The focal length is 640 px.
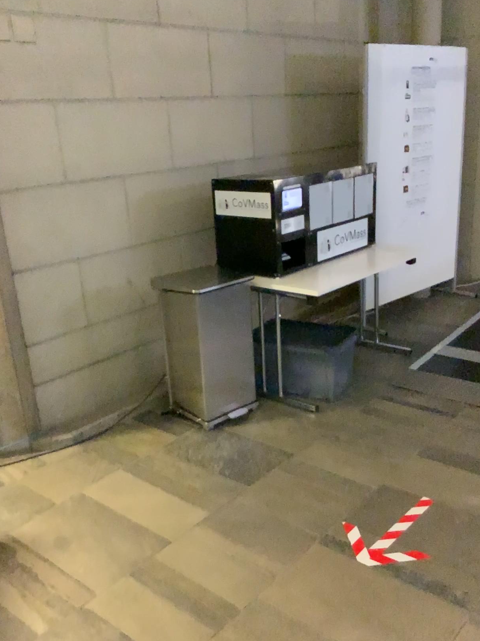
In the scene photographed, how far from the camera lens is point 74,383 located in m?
3.57

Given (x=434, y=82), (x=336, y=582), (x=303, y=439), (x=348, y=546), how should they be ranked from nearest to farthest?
1. (x=336, y=582)
2. (x=348, y=546)
3. (x=303, y=439)
4. (x=434, y=82)

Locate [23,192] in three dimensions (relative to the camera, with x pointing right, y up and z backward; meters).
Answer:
(-1.06, 0.63, -3.15)

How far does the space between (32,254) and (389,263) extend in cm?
200

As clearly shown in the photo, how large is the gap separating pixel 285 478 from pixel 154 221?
1.78 m

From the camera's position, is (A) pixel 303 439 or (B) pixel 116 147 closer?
(A) pixel 303 439

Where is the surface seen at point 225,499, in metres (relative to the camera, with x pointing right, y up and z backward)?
(-0.06, -0.76, -2.71)

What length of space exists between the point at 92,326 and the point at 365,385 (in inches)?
64.1

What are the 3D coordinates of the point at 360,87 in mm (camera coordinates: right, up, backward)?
(809, 1564, -4318)

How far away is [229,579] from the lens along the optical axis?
2.23 m

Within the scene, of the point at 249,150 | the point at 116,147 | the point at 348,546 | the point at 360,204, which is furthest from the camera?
the point at 249,150

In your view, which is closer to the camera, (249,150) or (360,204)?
(360,204)

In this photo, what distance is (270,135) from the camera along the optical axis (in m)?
4.55

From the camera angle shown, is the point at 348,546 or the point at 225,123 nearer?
the point at 348,546

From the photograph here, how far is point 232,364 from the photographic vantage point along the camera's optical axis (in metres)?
3.46

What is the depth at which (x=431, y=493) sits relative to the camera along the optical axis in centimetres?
265

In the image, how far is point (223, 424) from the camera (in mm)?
3355

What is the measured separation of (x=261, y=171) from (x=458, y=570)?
3.06 meters

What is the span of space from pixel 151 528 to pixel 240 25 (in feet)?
10.4

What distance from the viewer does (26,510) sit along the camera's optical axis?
8.91 feet

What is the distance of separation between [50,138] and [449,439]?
247 centimetres

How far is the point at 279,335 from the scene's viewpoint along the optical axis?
3679mm

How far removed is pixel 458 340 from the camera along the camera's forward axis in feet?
14.1
